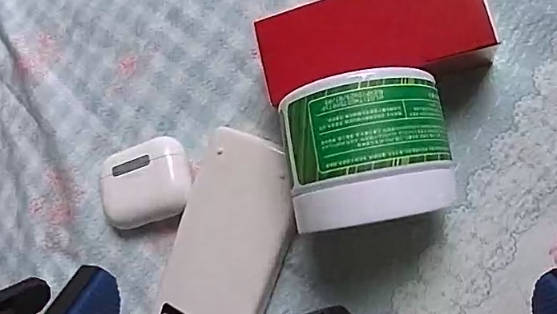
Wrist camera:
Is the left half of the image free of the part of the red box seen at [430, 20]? Yes.
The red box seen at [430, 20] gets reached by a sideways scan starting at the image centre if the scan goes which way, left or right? Right.
